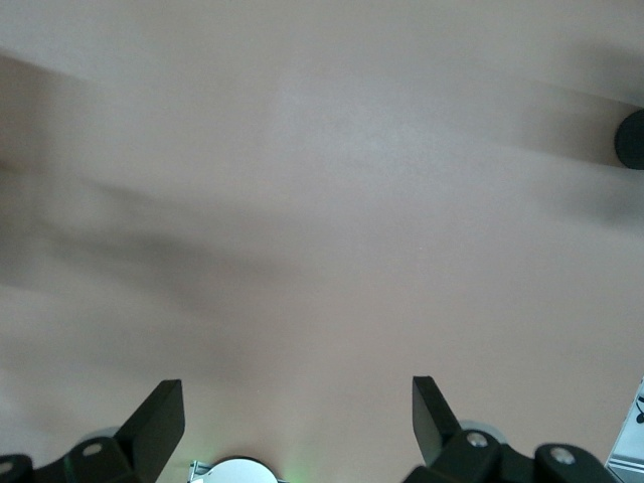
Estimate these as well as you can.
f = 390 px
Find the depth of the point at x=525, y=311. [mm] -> Roughly 676 mm.
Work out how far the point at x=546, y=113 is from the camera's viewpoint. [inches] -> Roughly 24.1 in.
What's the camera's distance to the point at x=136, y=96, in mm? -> Roughly 590 mm.
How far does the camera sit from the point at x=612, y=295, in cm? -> Roughly 67.5 cm.
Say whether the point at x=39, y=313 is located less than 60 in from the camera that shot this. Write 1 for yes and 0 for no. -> 1
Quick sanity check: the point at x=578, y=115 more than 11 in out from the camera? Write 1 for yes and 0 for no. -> 1
